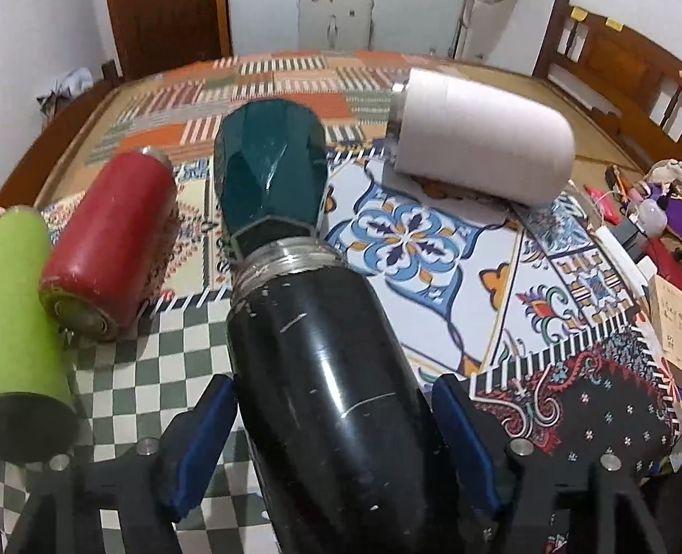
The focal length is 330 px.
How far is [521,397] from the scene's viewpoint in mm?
145

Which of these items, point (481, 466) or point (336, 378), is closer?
point (481, 466)

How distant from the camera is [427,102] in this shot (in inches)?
7.43

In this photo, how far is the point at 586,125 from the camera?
0.962 metres

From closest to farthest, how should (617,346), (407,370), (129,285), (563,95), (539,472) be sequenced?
(539,472)
(407,370)
(129,285)
(617,346)
(563,95)

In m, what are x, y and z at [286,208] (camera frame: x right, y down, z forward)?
(-0.026, -0.032, 0.153)

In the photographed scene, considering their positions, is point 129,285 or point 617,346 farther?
point 617,346

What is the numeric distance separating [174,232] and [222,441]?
0.165 meters

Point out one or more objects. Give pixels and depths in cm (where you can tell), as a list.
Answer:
- black metal flask [330, 406]: 8.6 cm
- teal faceted cup [271, 174]: 15.5 cm
- box [681, 336]
- red flask [114, 249]: 13.8 cm
- white cup [481, 136]: 19.0 cm
- green cup [11, 325]

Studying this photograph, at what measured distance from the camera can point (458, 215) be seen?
0.750ft

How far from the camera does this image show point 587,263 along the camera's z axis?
20.9cm

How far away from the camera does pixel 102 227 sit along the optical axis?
138mm

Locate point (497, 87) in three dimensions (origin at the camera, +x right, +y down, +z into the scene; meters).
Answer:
(0.580, -0.712, 0.988)

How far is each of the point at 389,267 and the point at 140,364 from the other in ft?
0.497

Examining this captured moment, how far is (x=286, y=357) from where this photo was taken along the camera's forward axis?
0.316ft

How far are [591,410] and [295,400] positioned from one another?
17.0 centimetres

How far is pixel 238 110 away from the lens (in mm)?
180

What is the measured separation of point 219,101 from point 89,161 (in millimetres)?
368
